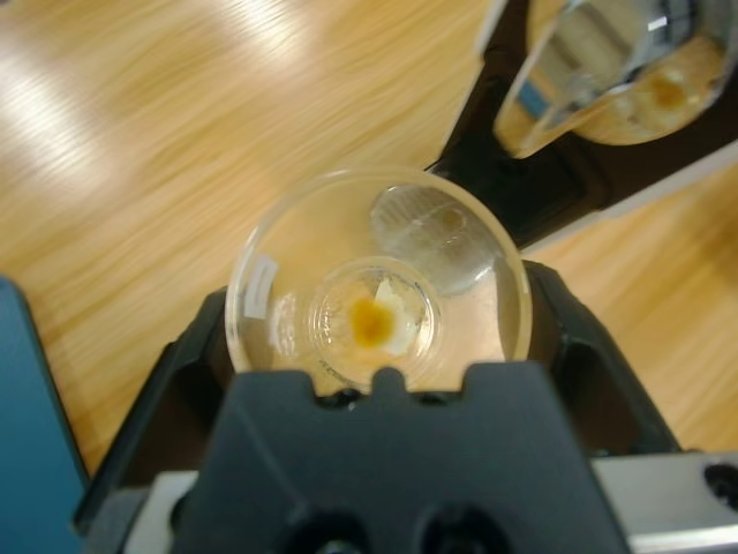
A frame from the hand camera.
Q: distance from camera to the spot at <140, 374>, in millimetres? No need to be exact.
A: Around 232 mm.
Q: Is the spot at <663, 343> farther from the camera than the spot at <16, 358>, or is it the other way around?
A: The spot at <663, 343>.
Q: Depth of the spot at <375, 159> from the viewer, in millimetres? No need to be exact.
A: Around 265 mm.
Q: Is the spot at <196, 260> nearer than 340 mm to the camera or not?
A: Yep.
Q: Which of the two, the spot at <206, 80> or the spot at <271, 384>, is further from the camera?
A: The spot at <206, 80>.
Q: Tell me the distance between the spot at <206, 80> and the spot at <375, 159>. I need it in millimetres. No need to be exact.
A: Around 142 mm.
